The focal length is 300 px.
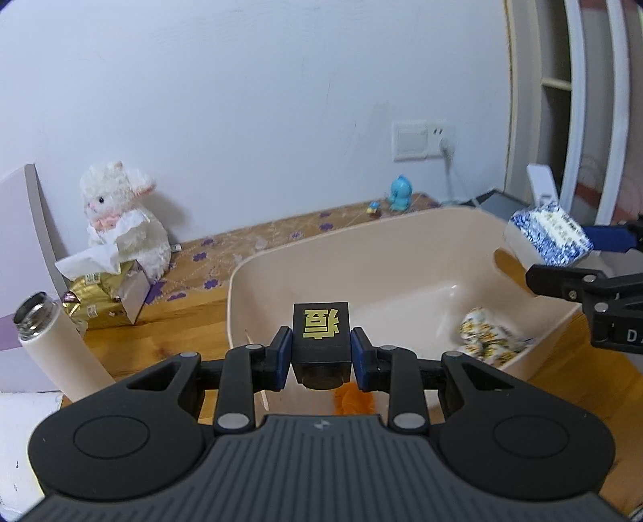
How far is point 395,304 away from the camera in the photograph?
1.225 feet

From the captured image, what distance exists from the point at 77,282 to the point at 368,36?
27.88 inches

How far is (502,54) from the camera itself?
0.552 m

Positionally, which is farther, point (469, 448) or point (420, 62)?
point (420, 62)

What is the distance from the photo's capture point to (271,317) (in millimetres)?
324

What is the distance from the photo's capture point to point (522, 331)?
28.4 cm

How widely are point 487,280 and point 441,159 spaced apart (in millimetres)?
447

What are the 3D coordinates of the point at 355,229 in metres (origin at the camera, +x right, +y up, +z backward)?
(0.033, 0.036, -0.316)

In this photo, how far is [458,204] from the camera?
71.9cm

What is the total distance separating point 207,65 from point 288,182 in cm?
29.5

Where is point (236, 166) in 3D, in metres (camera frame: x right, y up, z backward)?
(-0.172, 0.191, -0.553)

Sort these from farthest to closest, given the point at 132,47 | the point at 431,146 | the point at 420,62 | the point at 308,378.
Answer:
1. the point at 431,146
2. the point at 420,62
3. the point at 132,47
4. the point at 308,378

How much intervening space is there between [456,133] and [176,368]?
767 millimetres

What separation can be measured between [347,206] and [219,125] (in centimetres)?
32.4

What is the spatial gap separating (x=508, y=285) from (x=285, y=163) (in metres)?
0.463

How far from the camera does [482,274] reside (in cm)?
34.4

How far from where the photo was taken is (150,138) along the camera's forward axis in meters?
0.468

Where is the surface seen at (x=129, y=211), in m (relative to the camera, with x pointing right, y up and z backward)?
(-0.336, 0.090, -0.437)

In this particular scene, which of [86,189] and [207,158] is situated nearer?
[86,189]

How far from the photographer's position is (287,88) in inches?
19.76

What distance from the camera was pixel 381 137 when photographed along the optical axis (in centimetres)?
60.8

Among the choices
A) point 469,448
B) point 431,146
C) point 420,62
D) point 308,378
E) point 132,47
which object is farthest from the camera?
point 431,146

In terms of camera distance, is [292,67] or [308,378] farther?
[292,67]
